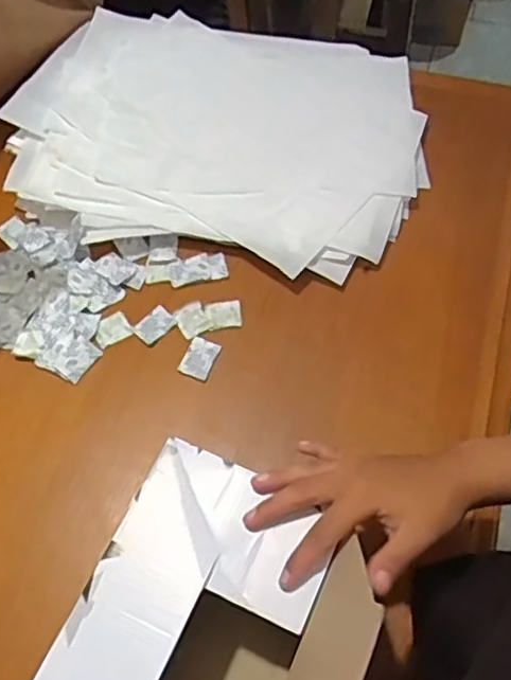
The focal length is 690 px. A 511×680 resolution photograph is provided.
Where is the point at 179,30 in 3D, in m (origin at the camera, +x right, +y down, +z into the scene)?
(-0.092, -0.378, 0.842)

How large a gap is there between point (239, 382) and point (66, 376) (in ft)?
0.532

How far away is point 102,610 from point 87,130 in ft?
1.682

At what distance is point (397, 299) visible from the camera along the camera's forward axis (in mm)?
678

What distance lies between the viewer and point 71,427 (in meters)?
0.637

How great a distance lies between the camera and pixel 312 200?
701mm

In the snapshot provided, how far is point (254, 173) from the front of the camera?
0.729 m

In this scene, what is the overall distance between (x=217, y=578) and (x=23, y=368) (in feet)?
0.999

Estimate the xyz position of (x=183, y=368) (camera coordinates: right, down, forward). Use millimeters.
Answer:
(-67, 26, 656)

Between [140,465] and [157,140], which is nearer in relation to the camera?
[140,465]

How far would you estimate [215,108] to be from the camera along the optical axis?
2.515 ft

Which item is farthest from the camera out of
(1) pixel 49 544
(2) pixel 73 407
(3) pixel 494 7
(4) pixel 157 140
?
(3) pixel 494 7

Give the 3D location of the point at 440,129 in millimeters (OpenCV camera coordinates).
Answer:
(213, -242, 783)

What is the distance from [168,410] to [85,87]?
0.400 metres

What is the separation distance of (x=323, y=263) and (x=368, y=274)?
4.6 cm

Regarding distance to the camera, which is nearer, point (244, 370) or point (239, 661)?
point (239, 661)

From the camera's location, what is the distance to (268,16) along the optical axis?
1.585 meters

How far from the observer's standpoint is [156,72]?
80.5cm

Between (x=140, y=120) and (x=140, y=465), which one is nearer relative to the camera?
(x=140, y=465)

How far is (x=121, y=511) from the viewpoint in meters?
0.600

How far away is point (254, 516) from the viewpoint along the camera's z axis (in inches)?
18.63

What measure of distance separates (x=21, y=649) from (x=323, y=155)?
538mm

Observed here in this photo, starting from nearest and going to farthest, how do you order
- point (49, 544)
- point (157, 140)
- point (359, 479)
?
point (359, 479) → point (49, 544) → point (157, 140)
